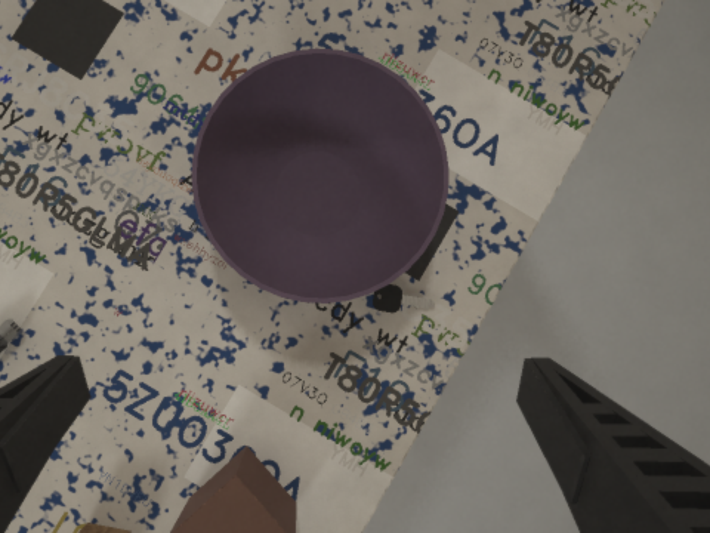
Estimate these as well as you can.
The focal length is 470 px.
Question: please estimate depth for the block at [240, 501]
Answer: 27.1 centimeters

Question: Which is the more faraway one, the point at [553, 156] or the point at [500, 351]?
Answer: the point at [500, 351]

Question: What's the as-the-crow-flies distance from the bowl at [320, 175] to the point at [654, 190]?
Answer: 104.3 centimeters

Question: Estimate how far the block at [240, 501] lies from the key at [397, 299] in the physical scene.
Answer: 16.5 centimeters

